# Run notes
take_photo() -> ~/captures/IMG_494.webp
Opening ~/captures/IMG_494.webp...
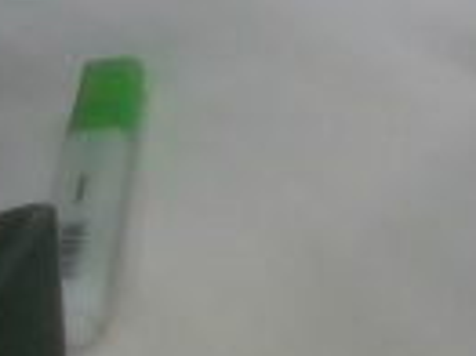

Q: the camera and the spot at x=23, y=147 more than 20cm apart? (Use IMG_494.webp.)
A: yes
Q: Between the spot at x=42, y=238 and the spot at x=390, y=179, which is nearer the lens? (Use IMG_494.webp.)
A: the spot at x=42, y=238
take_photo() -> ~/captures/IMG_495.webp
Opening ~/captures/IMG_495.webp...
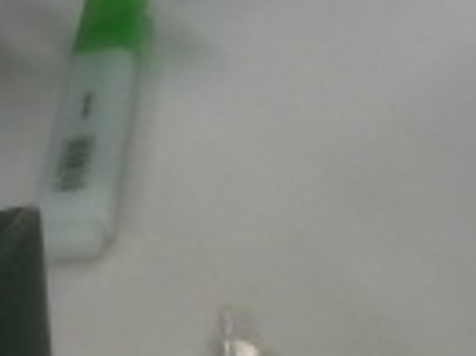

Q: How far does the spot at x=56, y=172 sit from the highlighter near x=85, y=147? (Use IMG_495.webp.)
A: 1.3cm
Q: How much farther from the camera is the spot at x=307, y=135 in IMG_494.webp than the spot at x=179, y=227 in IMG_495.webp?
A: 4.1cm
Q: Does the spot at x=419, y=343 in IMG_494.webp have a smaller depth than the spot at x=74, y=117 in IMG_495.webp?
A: yes
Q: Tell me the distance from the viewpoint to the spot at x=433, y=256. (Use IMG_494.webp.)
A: 24.0cm
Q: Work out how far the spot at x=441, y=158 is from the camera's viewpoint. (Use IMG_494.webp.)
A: 26.5cm
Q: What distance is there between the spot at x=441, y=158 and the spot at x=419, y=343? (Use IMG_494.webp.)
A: 7.1cm
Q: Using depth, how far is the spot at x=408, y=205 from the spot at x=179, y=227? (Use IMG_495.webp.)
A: 6.9cm
